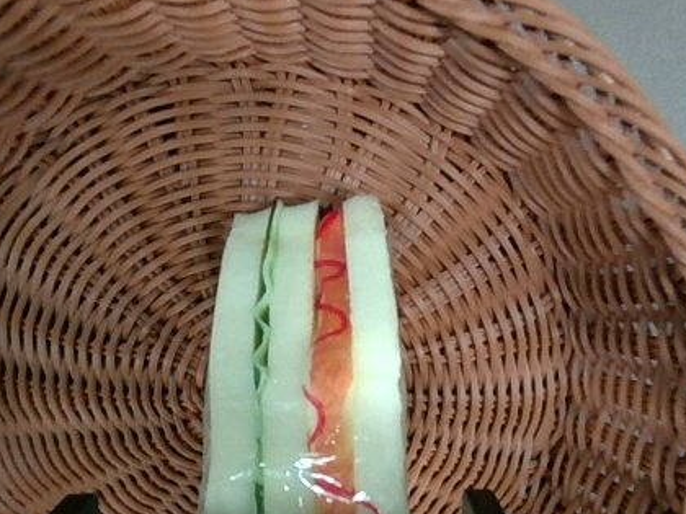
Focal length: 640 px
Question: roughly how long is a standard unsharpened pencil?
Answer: about 19 cm

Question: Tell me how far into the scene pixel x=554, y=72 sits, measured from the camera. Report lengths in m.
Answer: 0.154 m from the camera.

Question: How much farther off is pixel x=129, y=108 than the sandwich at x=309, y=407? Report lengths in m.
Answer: I'd say 0.044 m.

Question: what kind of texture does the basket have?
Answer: it has a woven, wicker-like texture made of thin brown strands.

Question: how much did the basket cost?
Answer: can't tell from a photo

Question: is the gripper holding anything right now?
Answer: it doesn't look like it, the gripper tips are apart and not touching anything.

